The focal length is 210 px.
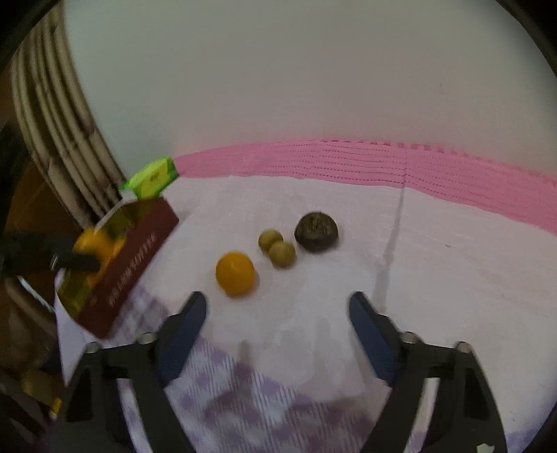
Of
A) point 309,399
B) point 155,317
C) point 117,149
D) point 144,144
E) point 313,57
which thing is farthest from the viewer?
point 117,149

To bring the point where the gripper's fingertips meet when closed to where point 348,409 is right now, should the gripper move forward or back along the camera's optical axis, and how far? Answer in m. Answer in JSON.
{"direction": "back", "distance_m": 0.028}

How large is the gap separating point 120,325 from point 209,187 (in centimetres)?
28.2

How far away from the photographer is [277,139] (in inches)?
17.70

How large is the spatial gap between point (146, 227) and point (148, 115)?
1.901 ft

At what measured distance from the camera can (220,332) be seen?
0.17 metres

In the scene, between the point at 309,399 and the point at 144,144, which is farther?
the point at 144,144

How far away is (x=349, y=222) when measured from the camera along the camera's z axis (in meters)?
0.22

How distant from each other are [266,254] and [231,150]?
1.257 ft

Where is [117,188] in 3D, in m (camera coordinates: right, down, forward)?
(-0.968, -0.298, 1.019)

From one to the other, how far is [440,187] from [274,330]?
267mm

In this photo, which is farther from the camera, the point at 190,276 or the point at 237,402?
the point at 190,276

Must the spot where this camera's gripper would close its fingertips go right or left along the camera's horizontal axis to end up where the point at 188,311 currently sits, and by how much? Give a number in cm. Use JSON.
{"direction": "left", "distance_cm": 4.0}

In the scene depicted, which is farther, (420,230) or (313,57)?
(313,57)

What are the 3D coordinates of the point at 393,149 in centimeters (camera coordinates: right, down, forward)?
(20.0, -15.2, 30.8)

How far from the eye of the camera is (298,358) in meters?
0.14

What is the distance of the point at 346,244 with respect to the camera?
0.20 metres

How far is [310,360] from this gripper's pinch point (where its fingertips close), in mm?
57

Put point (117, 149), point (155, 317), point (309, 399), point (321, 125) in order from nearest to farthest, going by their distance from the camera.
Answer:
point (309, 399) → point (155, 317) → point (321, 125) → point (117, 149)

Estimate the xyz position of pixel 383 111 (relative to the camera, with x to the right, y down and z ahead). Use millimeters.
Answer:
(186, -221, 296)

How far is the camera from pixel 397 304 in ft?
0.47

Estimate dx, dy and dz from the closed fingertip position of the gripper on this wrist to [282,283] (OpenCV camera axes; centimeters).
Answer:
(0.4, 0.5, 6.4)

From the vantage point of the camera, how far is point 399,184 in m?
0.24

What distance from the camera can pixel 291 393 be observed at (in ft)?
0.40

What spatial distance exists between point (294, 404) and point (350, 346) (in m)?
0.06

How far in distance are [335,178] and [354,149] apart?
9.7 centimetres

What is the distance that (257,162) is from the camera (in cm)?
39.9
